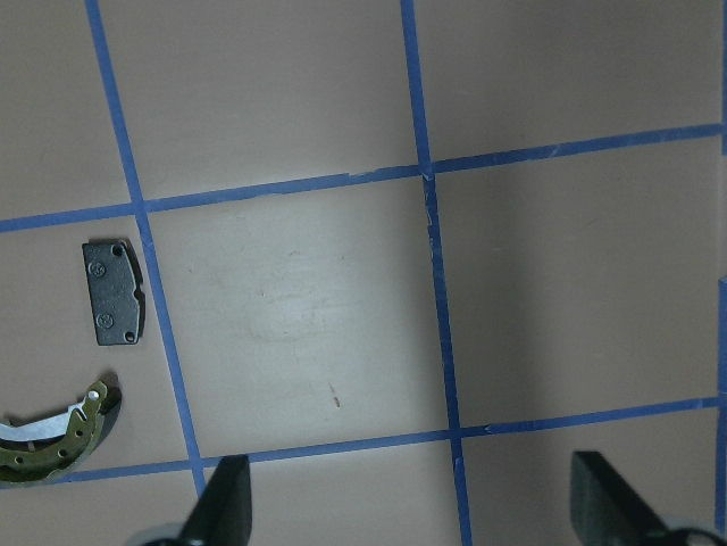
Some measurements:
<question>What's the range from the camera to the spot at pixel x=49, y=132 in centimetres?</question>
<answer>42.5</answer>
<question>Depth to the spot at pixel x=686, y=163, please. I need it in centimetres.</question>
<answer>42.6</answer>
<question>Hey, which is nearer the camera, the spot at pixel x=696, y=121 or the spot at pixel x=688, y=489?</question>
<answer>spot at pixel x=696, y=121</answer>
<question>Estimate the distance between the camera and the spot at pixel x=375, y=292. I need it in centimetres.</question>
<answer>45.2</answer>
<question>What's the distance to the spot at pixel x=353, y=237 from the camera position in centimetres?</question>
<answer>44.2</answer>
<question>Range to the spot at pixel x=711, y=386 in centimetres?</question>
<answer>46.9</answer>
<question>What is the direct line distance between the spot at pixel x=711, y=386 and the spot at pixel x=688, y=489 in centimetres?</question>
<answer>10.5</answer>
